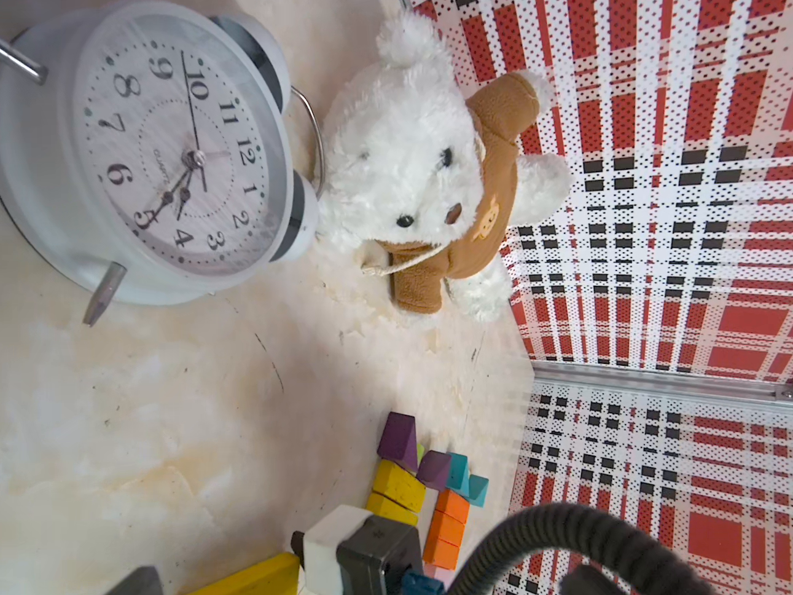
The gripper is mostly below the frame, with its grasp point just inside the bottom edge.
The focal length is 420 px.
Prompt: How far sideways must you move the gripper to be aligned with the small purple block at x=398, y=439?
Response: 3.6 centimetres right, roughly.

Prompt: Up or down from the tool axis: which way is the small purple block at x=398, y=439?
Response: You'd move down.

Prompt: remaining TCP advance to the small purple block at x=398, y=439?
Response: Looks like 25.6 centimetres.

